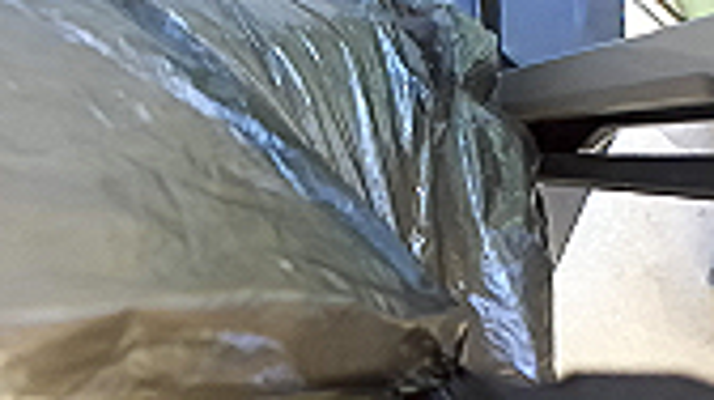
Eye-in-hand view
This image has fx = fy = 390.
If you stretched a string from the surface at (677, 104) straight to the surface at (703, 104), how long would it be?

0.5 inches

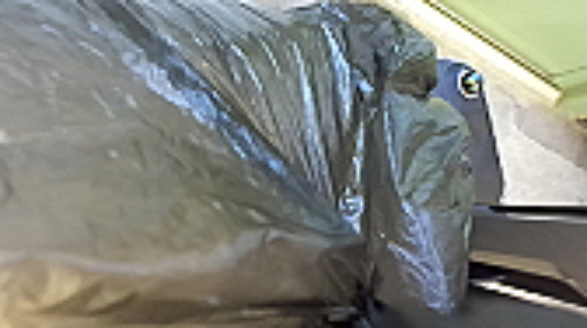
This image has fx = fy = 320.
If you stretched a string from the surface at (330, 200) straight to the surface at (445, 85), how long would it be?
A) 20.2 inches B) 30.1 inches

A

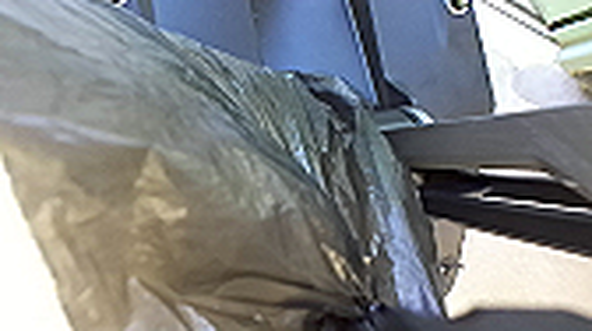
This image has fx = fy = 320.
If you stretched a string from the surface at (509, 121) straight to the surface at (565, 51), how long would it be?
A) 48.8 inches B) 105.0 inches

A

